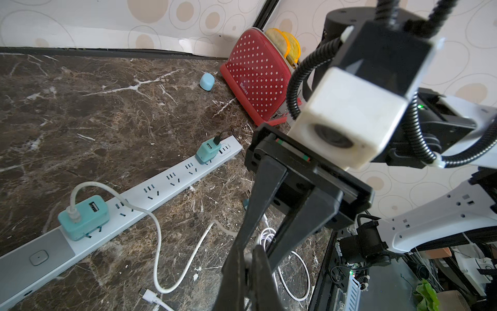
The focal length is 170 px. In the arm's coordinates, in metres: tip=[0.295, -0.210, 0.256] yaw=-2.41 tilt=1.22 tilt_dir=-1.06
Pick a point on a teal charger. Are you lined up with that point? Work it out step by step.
Teal charger: pixel (83, 218)
Spot straight below the gripper: (161, 288)
Error right in the picture ≈ -0.113 m
Error up in the picture ≈ 0.051 m
Picture right, in the arm's axes = (cos(yaw), sin(yaw)) = (cos(-2.41), sin(-2.41)) = (-0.744, -0.668)
Picture up, in the arm's axes = (-sin(yaw), cos(yaw)) = (0.668, -0.744)
Move = error right × picture right + error up × picture up = -0.113 × (-0.744, -0.668) + 0.051 × (0.668, -0.744) = (0.118, 0.038) m
New position = tip + move = (0.295, -0.210) + (0.118, 0.038) = (0.413, -0.172) m
Distance to move = √(0.118² + 0.038²) = 0.124 m
Lined up (within 0.02 m)? 0.124 ≥ 0.02, so no
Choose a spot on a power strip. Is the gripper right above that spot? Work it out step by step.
Power strip: pixel (161, 192)
Spot straight below the gripper: (161, 288)
Error right in the picture ≈ -0.042 m
Error up in the picture ≈ 0.122 m
Picture right, in the arm's axes = (cos(yaw), sin(yaw)) = (cos(-2.41), sin(-2.41)) = (-0.744, -0.668)
Picture up, in the arm's axes = (-sin(yaw), cos(yaw)) = (0.668, -0.744)
Move = error right × picture right + error up × picture up = -0.042 × (-0.744, -0.668) + 0.122 × (0.668, -0.744) = (0.113, -0.063) m
New position = tip + move = (0.295, -0.210) + (0.113, -0.063) = (0.408, -0.273) m
Distance to move = √(0.113² + (-0.063)²) = 0.129 m
Lined up (within 0.02 m)? 0.129 ≥ 0.02, so no
